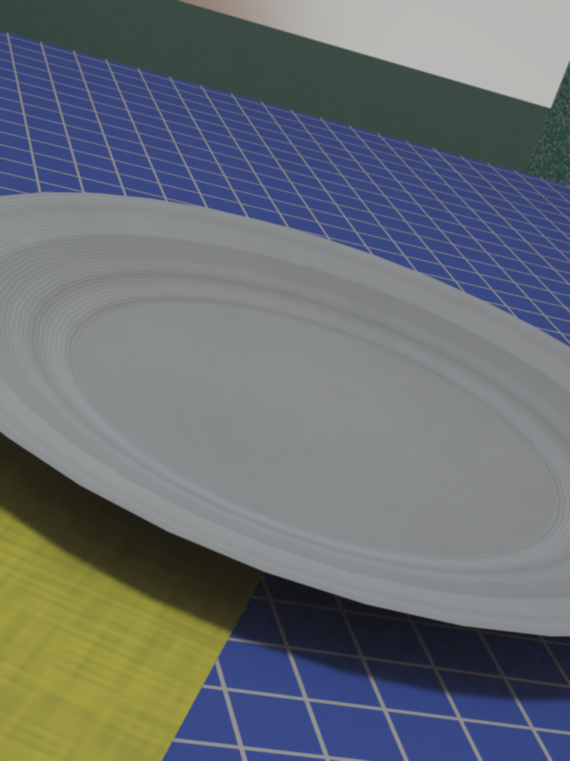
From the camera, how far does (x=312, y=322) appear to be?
0.520 metres

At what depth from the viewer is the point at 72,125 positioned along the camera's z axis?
0.675m

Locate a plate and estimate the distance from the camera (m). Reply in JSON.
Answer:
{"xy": [292, 404], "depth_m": 0.448}

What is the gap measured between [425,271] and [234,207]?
0.089m

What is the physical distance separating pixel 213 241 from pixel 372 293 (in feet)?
0.206

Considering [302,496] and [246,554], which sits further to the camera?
[302,496]

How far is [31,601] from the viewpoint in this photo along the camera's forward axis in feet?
1.034

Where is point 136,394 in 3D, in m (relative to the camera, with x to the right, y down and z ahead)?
(-0.043, 0.004, 0.418)

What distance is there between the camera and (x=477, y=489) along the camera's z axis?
17.13 inches

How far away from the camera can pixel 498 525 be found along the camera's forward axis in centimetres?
41.7

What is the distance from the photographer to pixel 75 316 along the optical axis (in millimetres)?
452

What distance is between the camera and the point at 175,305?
49.4 cm

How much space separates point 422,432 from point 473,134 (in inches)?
155.34

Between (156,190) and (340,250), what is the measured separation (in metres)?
0.104

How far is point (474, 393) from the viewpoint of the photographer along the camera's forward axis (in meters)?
0.506

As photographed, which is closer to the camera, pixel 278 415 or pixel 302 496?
pixel 302 496

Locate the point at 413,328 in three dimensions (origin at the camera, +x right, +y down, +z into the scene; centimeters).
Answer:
(4.7, -1.9, 53.3)
